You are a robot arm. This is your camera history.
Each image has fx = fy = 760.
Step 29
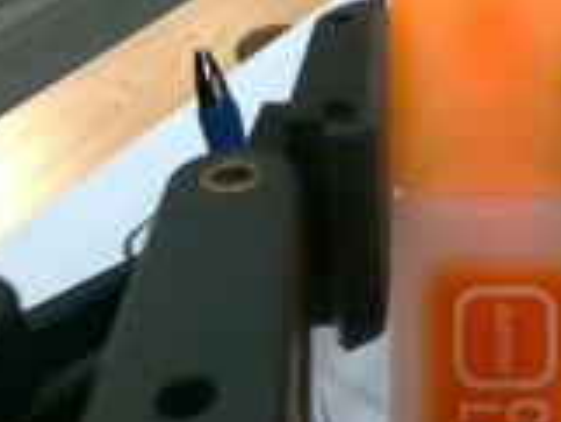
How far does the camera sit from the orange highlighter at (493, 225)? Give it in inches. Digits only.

3.6

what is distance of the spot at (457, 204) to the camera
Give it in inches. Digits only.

3.6

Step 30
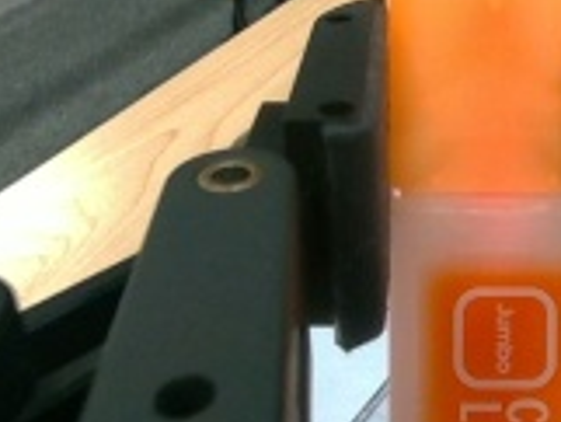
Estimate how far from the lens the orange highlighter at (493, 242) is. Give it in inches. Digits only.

3.6

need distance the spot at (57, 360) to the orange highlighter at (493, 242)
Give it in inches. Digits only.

1.9

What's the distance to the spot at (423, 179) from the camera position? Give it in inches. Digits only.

3.7

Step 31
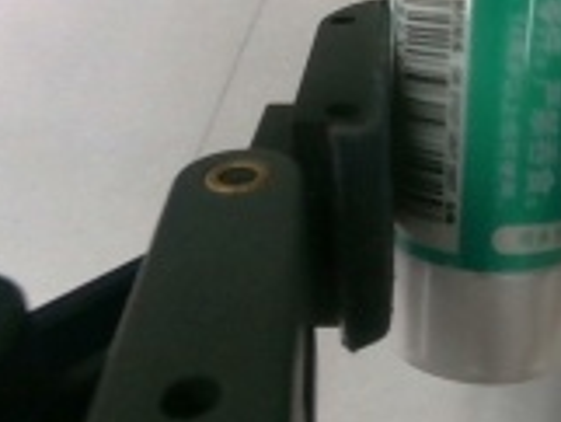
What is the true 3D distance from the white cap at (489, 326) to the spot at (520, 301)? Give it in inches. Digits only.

0.2

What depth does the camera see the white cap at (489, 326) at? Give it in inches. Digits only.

3.4

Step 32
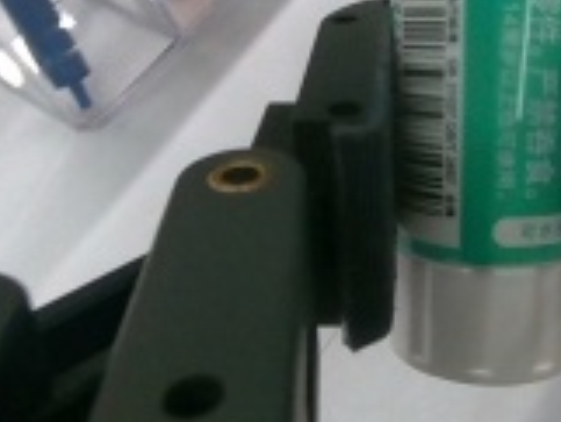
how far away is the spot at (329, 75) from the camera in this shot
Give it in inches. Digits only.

3.7

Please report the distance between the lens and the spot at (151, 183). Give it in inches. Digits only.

9.1

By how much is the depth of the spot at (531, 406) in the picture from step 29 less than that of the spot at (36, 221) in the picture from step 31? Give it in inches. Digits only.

3.8

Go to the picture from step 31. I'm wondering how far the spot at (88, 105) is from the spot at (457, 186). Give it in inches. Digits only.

5.1

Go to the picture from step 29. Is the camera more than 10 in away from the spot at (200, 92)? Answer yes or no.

No

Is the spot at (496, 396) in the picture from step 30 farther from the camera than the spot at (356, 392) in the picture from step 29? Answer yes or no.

No

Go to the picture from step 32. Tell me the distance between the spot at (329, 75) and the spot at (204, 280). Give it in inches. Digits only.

1.4

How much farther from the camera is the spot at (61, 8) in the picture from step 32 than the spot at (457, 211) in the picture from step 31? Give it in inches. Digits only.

5.4

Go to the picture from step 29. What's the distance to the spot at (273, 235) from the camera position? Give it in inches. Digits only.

2.7

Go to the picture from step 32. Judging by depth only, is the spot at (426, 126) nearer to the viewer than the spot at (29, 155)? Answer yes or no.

Yes

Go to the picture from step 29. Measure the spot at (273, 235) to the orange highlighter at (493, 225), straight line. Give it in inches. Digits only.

1.4

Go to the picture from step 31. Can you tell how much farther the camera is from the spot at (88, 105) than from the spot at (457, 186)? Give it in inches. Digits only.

4.3

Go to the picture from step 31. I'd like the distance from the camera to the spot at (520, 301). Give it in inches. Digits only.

3.3

